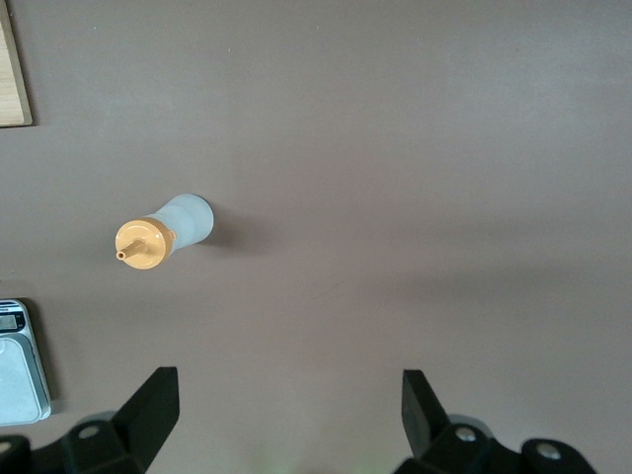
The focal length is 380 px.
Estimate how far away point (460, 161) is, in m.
0.524
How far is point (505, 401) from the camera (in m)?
0.610
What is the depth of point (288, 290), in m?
0.570
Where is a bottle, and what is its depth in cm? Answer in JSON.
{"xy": [148, 239], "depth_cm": 38.5}
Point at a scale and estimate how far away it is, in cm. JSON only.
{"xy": [25, 397], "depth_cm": 57.6}
